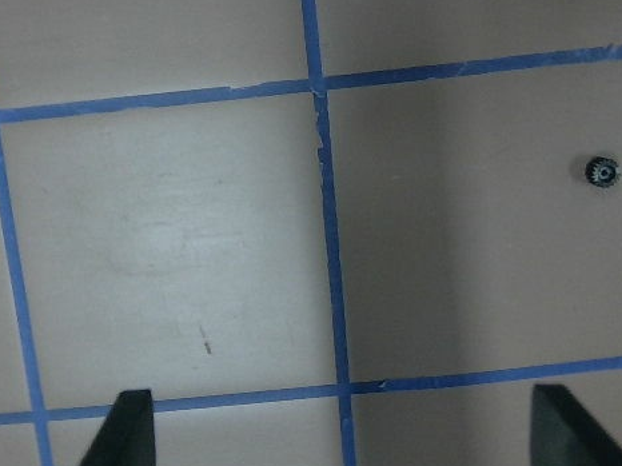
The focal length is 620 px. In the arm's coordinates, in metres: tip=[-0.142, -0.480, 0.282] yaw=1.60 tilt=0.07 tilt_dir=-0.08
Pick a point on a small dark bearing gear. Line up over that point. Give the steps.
Small dark bearing gear: at (602, 171)
Going straight down, the gripper lands at: (311, 185)
Gap right in the picture ~ 0.209 m
Gap up in the picture ~ 0.008 m
Picture right, in the arm's axes = (cos(yaw), sin(yaw)) = (cos(1.60), sin(1.60)) = (-0.029, 1.000)
Picture up, in the arm's axes = (-sin(yaw), cos(yaw)) = (-1.000, -0.029)
Move = gap right * picture right + gap up * picture up = 0.209 * (-0.029, 1.000) + 0.008 * (-1.000, -0.029) = (-0.014, 0.209) m
New position = tip + move = (-0.142, -0.480) + (-0.014, 0.209) = (-0.156, -0.271) m
Length of the move = sqrt((-0.014)**2 + 0.209**2) = 0.209 m
Lined up already (within 0.02 m)? 0.209 >= 0.02, so no
